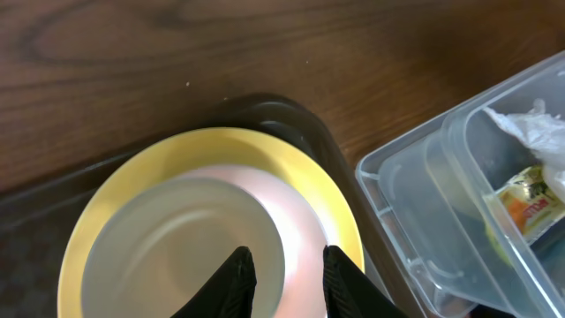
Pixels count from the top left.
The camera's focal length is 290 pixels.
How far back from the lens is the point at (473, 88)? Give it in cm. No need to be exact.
Roughly 29 cm.

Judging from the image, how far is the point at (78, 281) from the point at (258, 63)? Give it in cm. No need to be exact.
Roughly 20 cm.

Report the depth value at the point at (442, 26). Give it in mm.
Roughly 300 mm.

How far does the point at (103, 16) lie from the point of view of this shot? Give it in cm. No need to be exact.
Roughly 23 cm.

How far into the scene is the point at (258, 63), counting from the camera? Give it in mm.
Roughly 247 mm.

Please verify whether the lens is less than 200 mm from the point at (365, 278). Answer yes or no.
Yes.

